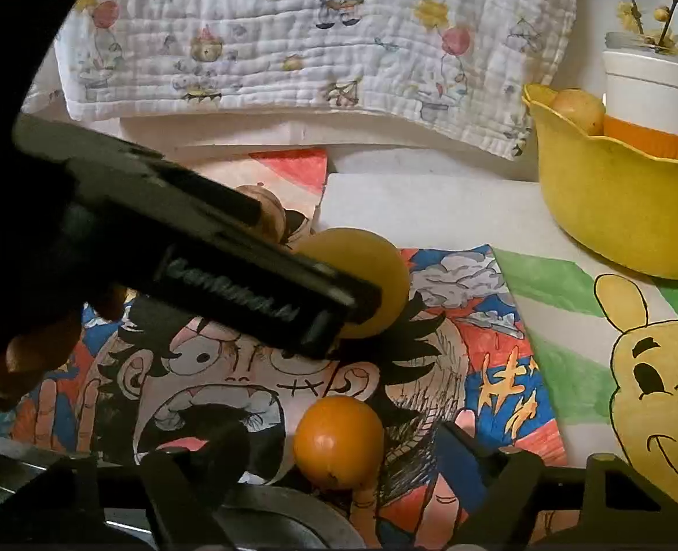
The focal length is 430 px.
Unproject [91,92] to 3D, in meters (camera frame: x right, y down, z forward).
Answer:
(-0.219, -0.171, 0.319)

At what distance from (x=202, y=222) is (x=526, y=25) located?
1.057ft

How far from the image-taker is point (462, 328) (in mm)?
218

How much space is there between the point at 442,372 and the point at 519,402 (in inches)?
1.64

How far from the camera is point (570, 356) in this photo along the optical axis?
199 mm

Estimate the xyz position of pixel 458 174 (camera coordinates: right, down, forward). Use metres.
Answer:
(0.113, -0.099, 0.398)

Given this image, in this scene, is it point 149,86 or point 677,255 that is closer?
point 677,255

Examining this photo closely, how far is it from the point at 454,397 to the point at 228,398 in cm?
10.1

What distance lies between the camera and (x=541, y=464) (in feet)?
0.26

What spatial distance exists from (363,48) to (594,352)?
0.29 metres

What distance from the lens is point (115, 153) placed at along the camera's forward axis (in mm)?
144

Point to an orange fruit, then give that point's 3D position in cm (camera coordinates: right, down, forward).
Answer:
[337, 441], at (-0.1, 5.5, 13.8)

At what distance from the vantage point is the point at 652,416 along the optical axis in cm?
16.1

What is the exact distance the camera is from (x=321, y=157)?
41.0cm

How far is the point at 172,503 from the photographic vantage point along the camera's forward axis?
0.06 meters

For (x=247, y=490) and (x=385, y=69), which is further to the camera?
(x=385, y=69)

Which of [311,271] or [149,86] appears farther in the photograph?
[149,86]

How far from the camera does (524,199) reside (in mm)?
358
